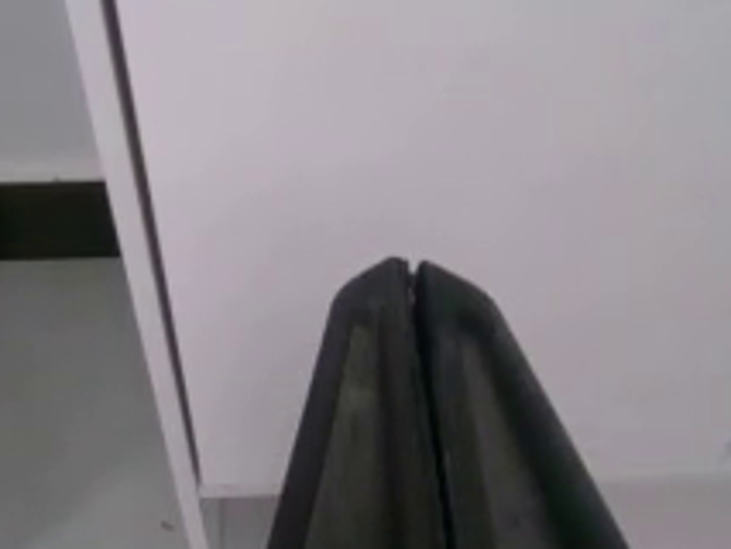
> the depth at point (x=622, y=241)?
Estimated at 14.9 inches.
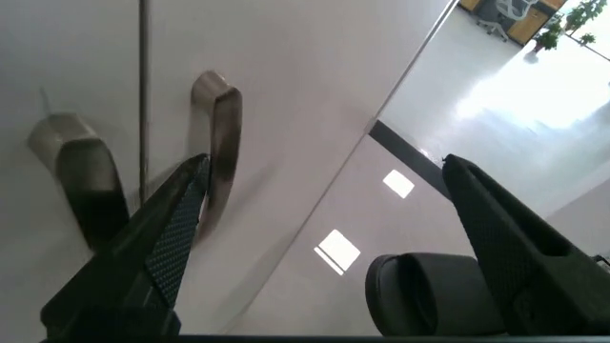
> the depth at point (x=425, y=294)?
Estimated at 12.0 inches.
